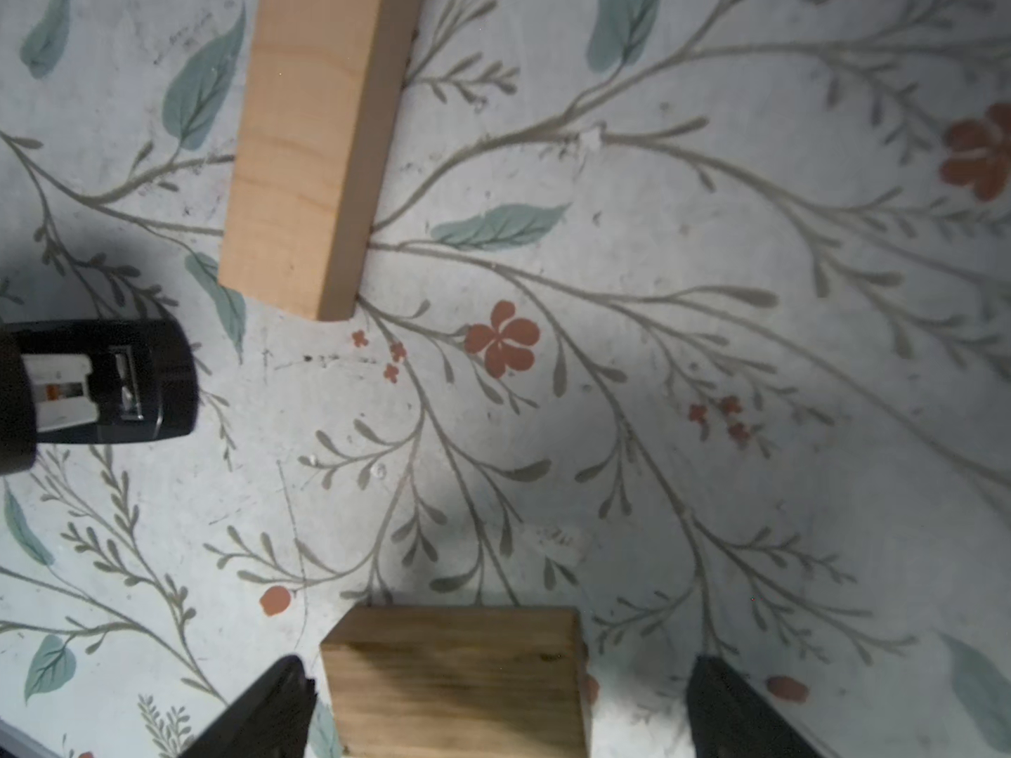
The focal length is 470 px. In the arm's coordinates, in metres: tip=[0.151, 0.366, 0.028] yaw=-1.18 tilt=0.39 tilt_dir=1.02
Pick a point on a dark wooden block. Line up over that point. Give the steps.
Dark wooden block: pixel (459, 688)
Going straight down, the gripper lands at: (512, 667)
Offset right in the picture: about -0.012 m
Offset up in the picture: about -0.006 m
Picture right, in the arm's axes = (cos(yaw), sin(yaw)) = (cos(-1.18), sin(-1.18)) = (0.381, -0.925)
Picture up, in the arm's axes = (-sin(yaw), cos(yaw)) = (0.925, 0.381)
Move = offset right * picture right + offset up * picture up = -0.012 * (0.381, -0.925) + (-0.006) * (0.925, 0.381) = (-0.010, 0.009) m
Target = tip + move = (0.151, 0.366) + (-0.010, 0.009) = (0.141, 0.375) m
Length of the move = sqrt((-0.010)^2 + 0.009^2) = 0.013 m
Lined up before moving (within 0.02 m)? 0.013 < 0.02, so yes
